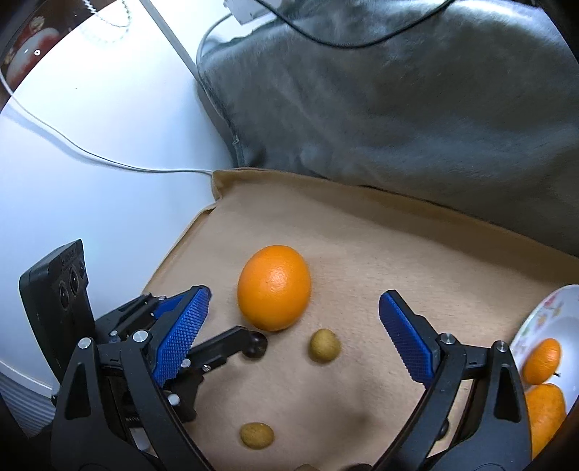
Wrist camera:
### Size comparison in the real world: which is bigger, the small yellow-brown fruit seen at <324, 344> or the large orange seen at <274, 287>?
the large orange

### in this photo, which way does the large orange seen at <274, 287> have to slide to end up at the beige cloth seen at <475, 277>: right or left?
right

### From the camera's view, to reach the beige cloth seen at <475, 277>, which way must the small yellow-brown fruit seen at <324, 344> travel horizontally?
right

